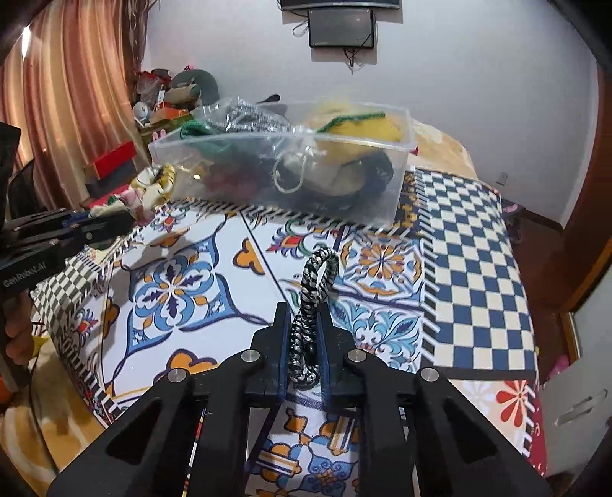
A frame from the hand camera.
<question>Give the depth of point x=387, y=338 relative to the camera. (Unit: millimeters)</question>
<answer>120 mm</answer>
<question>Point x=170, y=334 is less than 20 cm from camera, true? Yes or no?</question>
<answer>Yes</answer>
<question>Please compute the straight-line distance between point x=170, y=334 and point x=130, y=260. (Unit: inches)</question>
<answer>4.2 in</answer>
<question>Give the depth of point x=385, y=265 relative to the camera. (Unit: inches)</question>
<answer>6.2 in</answer>
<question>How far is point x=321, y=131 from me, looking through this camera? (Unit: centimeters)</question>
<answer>15.2 cm</answer>
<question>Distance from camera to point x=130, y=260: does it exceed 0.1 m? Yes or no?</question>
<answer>Yes</answer>
